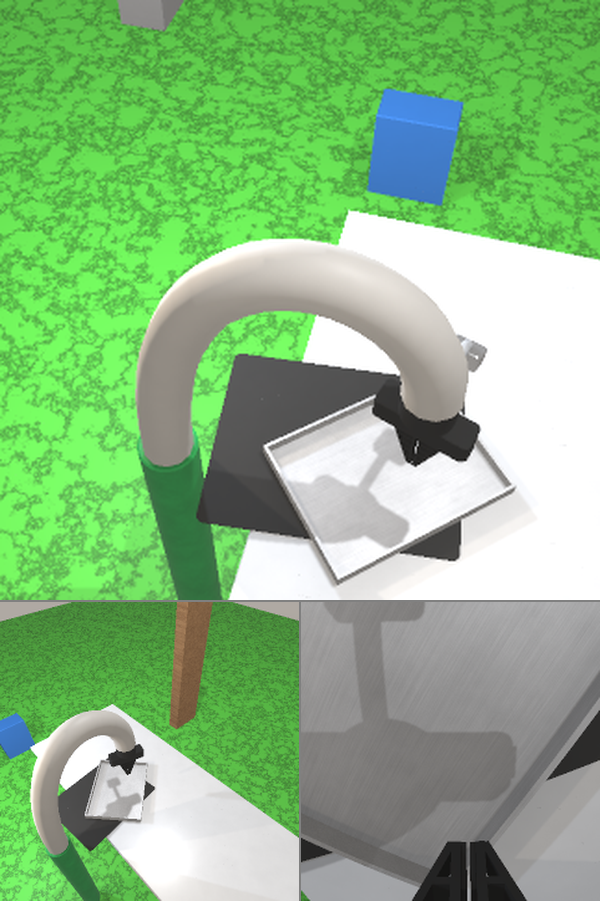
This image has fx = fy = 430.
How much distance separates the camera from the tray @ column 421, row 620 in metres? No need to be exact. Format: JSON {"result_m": 0.22}
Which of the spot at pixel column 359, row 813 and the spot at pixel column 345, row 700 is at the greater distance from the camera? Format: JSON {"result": "spot at pixel column 359, row 813"}
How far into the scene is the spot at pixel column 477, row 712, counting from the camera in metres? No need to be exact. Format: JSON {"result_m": 0.25}
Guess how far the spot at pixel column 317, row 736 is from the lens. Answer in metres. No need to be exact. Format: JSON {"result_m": 0.26}
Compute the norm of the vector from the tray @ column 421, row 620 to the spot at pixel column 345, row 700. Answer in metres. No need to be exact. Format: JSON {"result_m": 0.07}
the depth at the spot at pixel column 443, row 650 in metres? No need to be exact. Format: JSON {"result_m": 0.23}
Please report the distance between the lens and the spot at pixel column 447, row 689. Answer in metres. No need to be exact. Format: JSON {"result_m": 0.24}
